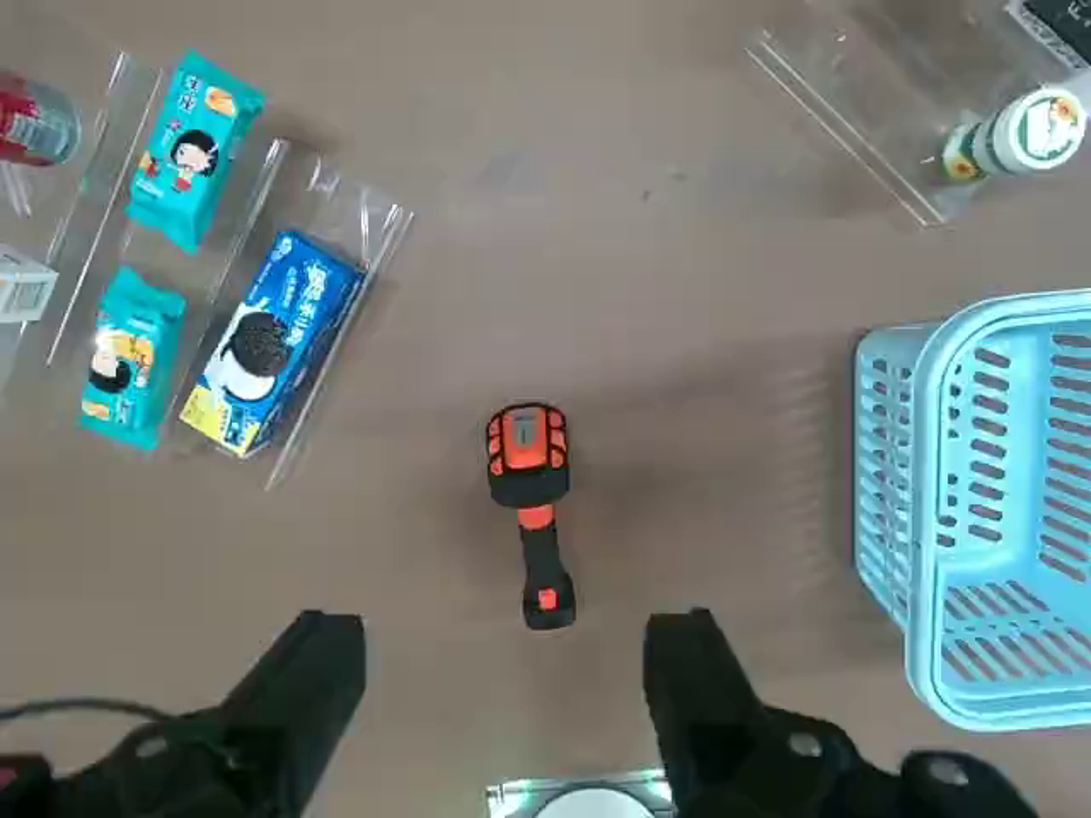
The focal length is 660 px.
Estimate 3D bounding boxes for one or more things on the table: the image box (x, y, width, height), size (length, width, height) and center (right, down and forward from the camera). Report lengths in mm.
- orange black flashlight: [486, 402, 90, 229], [202, 68, 78], [-6, 96, 596] mm

